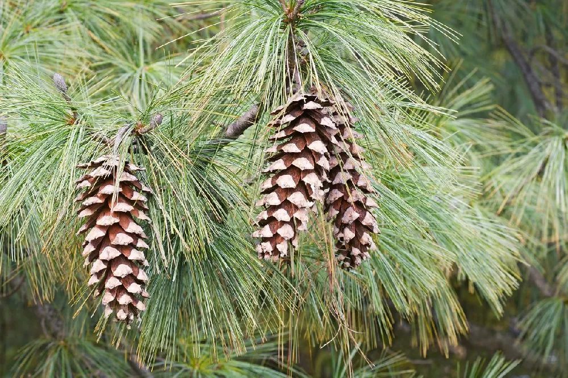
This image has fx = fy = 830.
longest dimension the elongated pine cone near (294, 172)
Give it in mm. Roughly is fine. Spell it out.
One hundred fifty millimetres.
